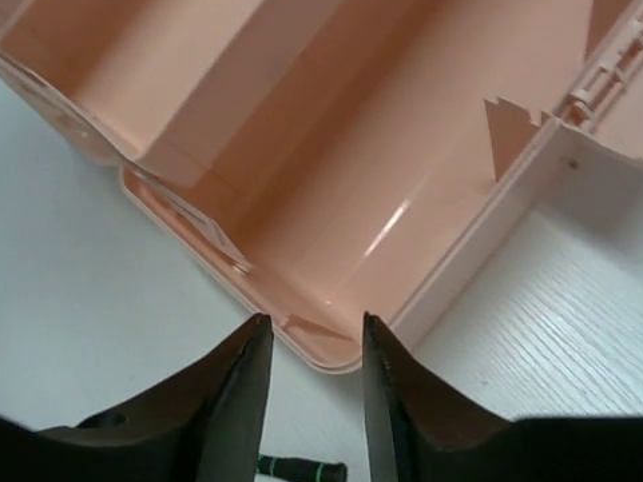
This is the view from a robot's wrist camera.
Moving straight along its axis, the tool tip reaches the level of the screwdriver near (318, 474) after 2.5 centimeters.
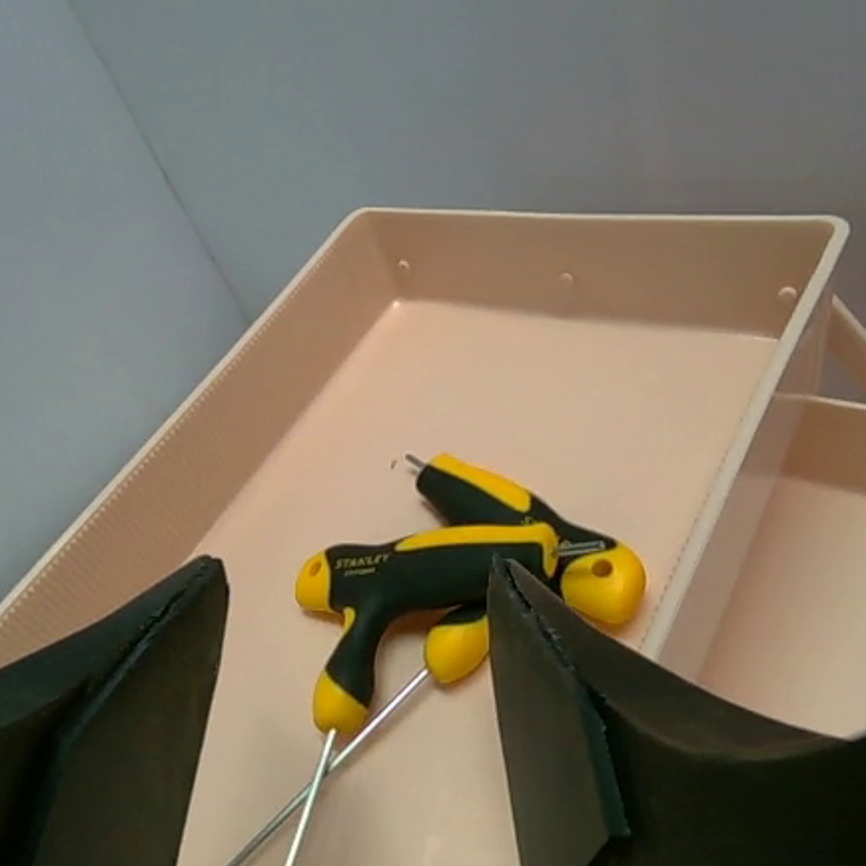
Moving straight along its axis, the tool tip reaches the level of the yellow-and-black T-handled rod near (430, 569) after 2.6 centimeters.
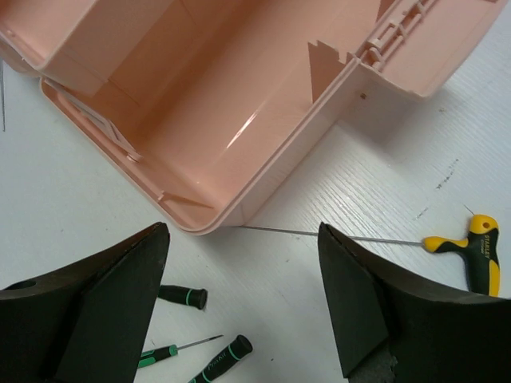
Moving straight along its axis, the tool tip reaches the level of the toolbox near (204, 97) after 22.8 centimeters.
